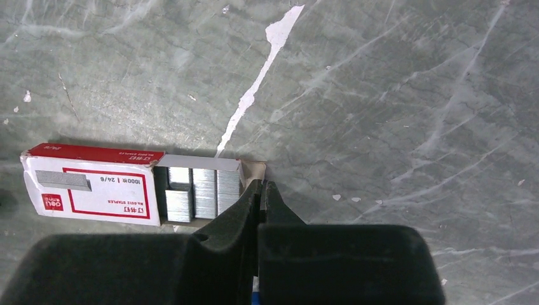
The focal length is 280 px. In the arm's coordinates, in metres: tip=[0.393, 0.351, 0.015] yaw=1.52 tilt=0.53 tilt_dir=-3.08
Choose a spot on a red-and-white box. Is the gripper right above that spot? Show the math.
Red-and-white box: at (88, 182)
Where the gripper would land: (264, 181)
Offset right in the picture ≈ -0.090 m
Offset up in the picture ≈ 0.004 m
Picture right, in the arm's axes = (cos(yaw), sin(yaw)) = (cos(1.52), sin(1.52)) = (0.051, 0.999)
Picture up, in the arm's axes = (-sin(yaw), cos(yaw)) = (-0.999, 0.051)
Move = offset right × picture right + offset up × picture up = -0.090 × (0.051, 0.999) + 0.004 × (-0.999, 0.051) = (-0.009, -0.090) m
Target = tip + move = (0.393, 0.351) + (-0.009, -0.090) = (0.384, 0.261) m
Length of the move = √((-0.009)² + (-0.090)²) = 0.090 m
Lined up (within 0.02 m)? 0.090 ≥ 0.02, so no
